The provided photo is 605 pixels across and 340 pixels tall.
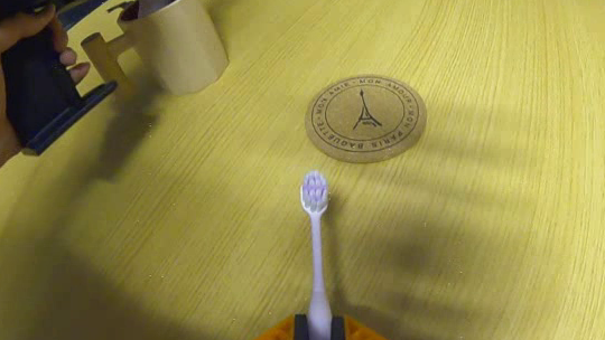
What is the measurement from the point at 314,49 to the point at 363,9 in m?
0.096

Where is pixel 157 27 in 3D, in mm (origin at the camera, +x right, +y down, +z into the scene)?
(-127, -141, 273)

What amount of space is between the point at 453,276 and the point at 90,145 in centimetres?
35.5

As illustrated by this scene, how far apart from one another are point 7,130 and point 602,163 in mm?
406

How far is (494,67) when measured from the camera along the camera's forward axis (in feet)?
0.900

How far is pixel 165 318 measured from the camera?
0.686ft

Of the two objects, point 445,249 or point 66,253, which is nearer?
point 445,249

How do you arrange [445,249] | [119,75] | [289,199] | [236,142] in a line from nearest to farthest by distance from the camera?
[445,249], [289,199], [236,142], [119,75]

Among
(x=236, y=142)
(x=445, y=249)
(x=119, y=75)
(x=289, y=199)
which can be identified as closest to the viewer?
(x=445, y=249)

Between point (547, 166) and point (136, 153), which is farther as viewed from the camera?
point (136, 153)

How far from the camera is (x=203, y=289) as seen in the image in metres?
0.216

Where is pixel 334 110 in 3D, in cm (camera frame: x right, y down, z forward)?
(2.5, -5.4, 28.1)

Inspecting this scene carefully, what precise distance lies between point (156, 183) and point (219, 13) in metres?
0.290

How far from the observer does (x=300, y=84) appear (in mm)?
312

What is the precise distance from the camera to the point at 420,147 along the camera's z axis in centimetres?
24.5

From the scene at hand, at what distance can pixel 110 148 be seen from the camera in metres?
0.321

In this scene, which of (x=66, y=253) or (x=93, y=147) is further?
(x=93, y=147)

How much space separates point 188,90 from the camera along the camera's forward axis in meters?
0.335

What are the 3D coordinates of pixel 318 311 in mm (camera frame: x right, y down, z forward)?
(7, 69, 143)

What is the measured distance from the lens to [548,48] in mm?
275

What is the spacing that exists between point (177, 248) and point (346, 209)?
0.400 ft

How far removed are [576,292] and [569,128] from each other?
14.3 centimetres

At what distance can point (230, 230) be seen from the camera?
0.239m
